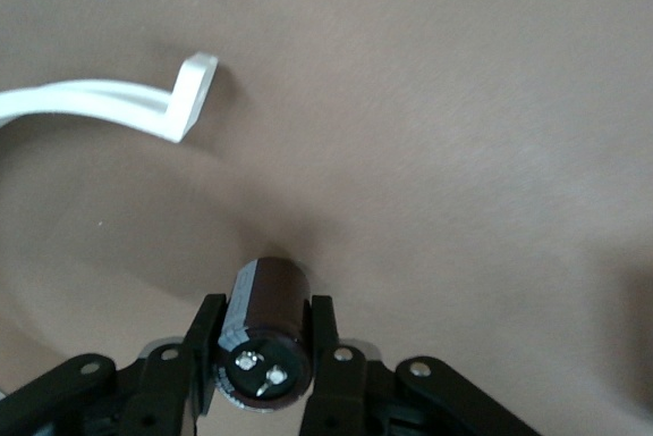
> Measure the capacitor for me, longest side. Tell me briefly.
Roughly 51 millimeters.
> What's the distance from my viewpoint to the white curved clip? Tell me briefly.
135 millimeters, roughly.
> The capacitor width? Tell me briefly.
Around 26 millimeters, I'd say.
